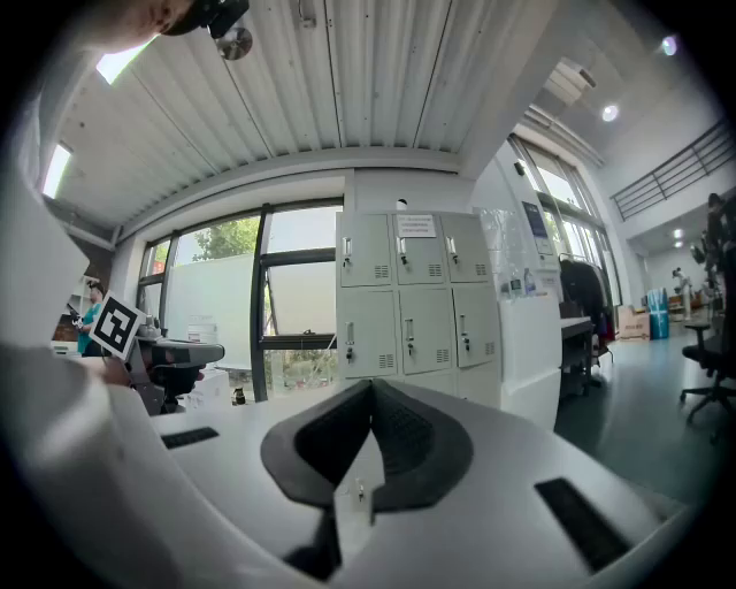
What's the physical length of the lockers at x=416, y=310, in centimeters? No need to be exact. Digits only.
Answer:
44
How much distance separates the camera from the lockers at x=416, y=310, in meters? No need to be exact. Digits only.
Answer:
0.86
